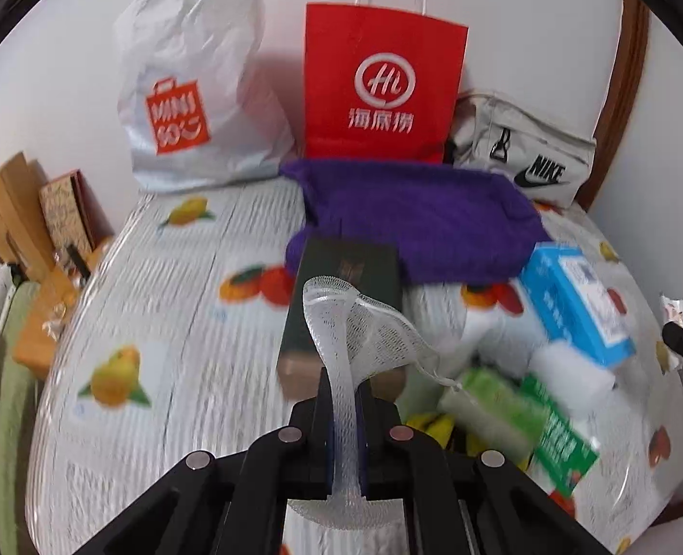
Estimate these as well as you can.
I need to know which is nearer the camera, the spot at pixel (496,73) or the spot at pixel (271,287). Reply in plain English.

The spot at pixel (271,287) is closer.

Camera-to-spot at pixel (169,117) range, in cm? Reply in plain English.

Maybe 28.3 centimetres.

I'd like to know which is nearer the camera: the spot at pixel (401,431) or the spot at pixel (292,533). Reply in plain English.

The spot at pixel (401,431) is the nearer one.

